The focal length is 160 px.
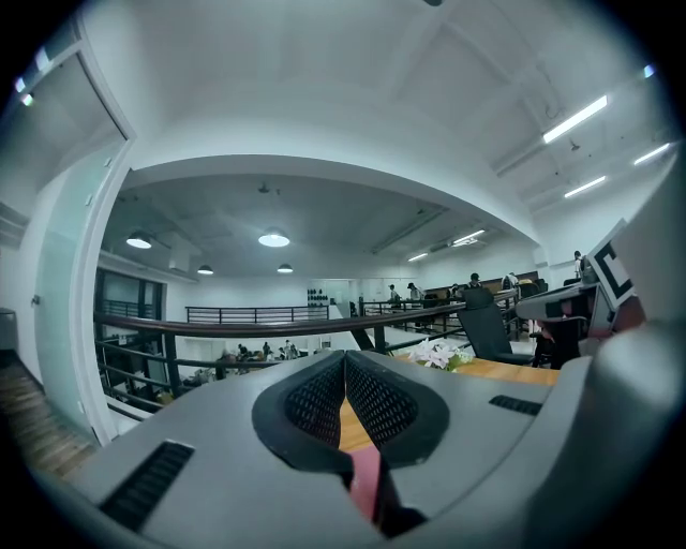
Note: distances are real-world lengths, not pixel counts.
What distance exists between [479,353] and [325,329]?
43.23 inches

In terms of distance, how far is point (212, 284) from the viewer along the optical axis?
16.297 feet

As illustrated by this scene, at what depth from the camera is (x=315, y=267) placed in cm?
602.4

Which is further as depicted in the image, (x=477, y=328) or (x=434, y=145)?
(x=434, y=145)

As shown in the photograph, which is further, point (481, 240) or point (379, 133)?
point (481, 240)

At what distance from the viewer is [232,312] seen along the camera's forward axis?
528.7 cm

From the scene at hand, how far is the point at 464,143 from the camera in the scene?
2191mm

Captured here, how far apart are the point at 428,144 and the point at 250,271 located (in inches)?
239.96

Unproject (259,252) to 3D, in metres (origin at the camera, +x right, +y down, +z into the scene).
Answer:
(-3.033, -0.725, 5.443)

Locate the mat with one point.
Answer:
[366, 480]

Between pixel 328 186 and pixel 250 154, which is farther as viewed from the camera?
pixel 328 186

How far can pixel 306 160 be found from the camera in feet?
3.682

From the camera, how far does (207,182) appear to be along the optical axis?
2373 millimetres

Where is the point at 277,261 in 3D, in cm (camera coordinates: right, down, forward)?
(-244.1, -41.8, 565.3)

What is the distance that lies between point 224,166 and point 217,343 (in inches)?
249.84

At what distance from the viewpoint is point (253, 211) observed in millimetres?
3540

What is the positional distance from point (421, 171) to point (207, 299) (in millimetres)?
7067

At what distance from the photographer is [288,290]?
5.883 meters
